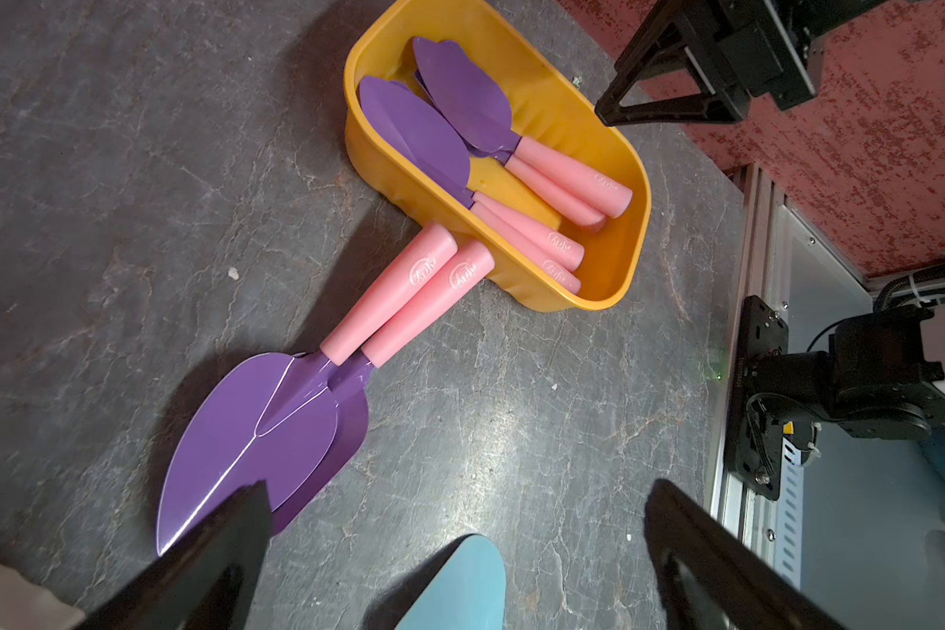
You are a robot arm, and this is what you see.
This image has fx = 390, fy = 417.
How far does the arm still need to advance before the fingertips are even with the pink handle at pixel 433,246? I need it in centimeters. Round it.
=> I'd say 16cm.
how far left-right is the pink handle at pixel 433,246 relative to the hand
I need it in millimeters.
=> Around 13mm to the left.
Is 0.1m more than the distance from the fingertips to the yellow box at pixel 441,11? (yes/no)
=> No
